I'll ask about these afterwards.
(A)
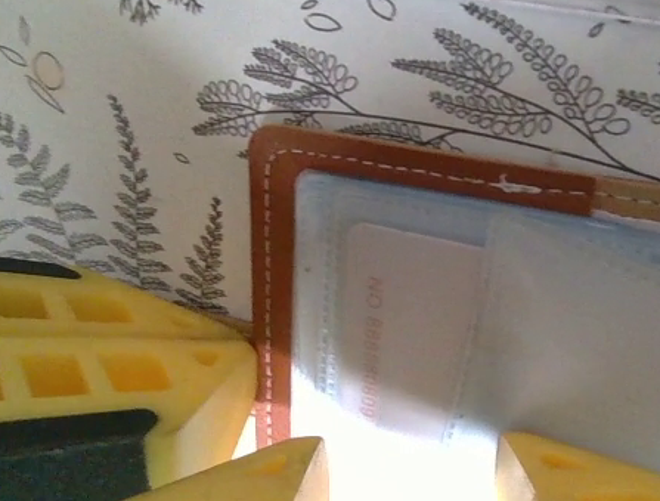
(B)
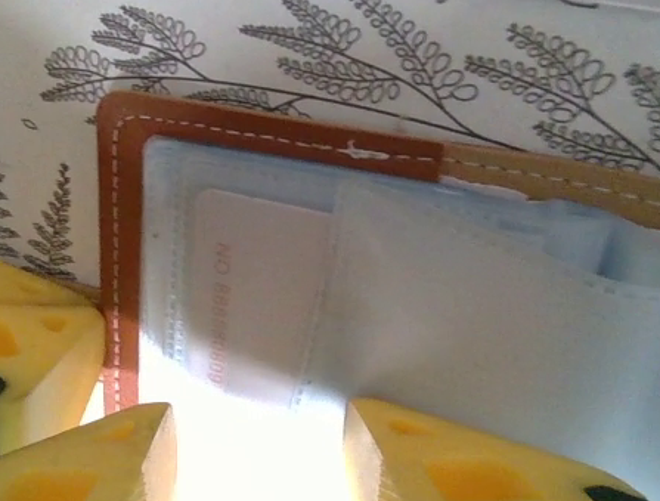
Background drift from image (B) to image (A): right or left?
right
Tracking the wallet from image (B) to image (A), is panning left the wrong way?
yes
